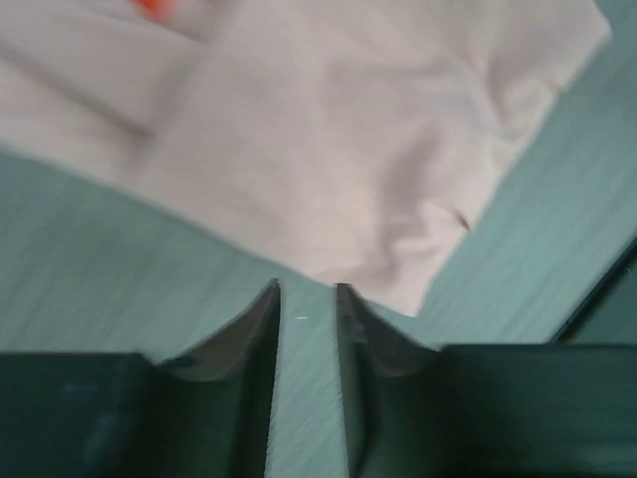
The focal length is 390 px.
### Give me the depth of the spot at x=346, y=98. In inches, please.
7.9in

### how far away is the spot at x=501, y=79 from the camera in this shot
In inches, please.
8.5in

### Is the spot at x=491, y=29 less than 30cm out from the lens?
Yes

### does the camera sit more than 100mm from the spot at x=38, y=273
Yes

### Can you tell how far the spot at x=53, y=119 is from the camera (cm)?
18.4cm

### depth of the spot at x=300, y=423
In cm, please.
26.9cm

